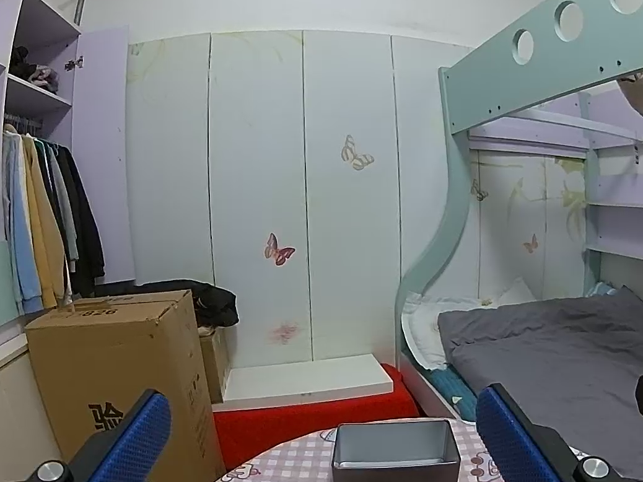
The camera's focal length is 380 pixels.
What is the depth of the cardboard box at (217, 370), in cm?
133.8
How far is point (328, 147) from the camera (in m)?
1.493
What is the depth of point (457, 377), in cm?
126.1
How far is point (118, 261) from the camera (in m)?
1.390
